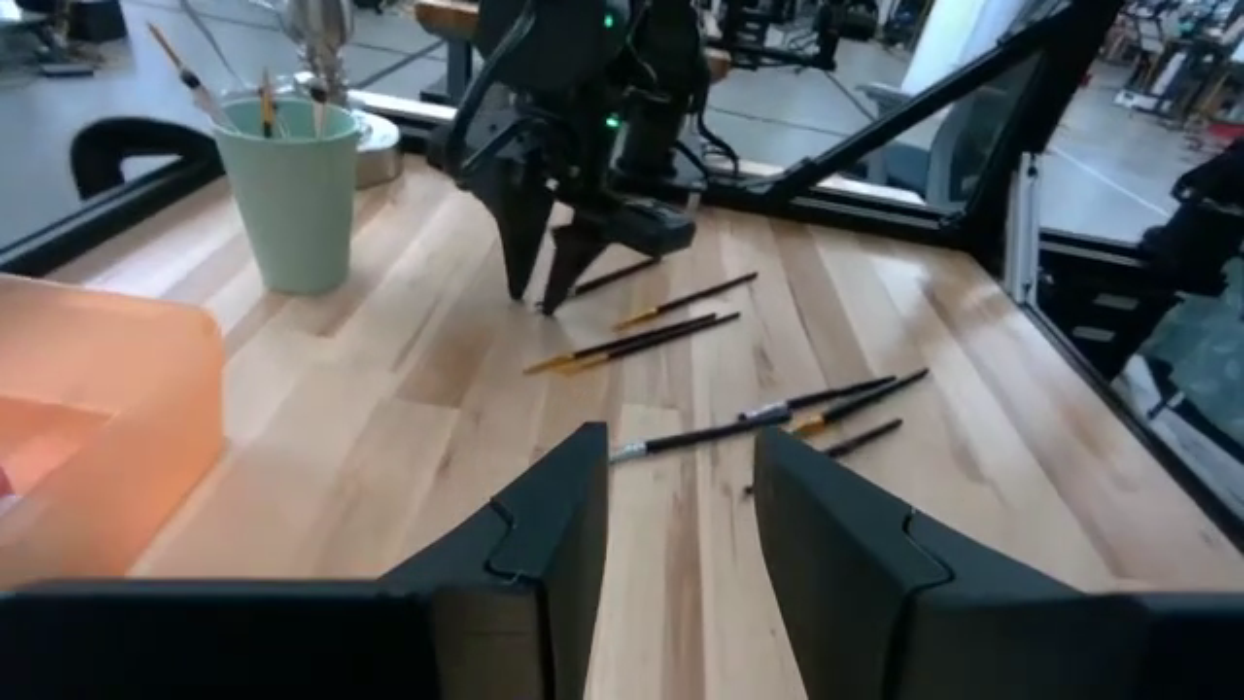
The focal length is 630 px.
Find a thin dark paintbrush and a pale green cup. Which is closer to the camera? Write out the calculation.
Thin dark paintbrush: pixel (564, 358), depth ~ 40.9 cm
Pale green cup: pixel (292, 168), depth ~ 36.6 cm
Depths: 36.6 < 40.9
Answer: pale green cup
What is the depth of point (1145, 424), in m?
0.450
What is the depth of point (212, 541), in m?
0.265
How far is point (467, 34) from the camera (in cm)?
169.2
